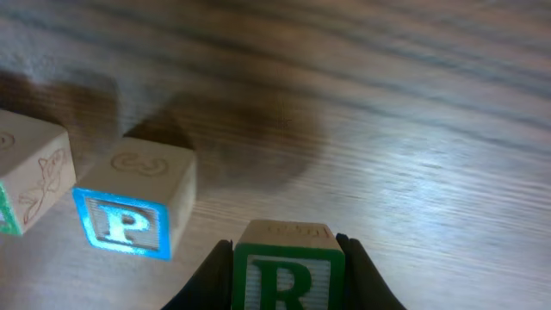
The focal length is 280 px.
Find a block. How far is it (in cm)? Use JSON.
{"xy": [134, 192], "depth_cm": 8.7}
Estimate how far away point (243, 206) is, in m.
0.124
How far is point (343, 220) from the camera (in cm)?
12.5
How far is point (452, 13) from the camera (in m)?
0.076
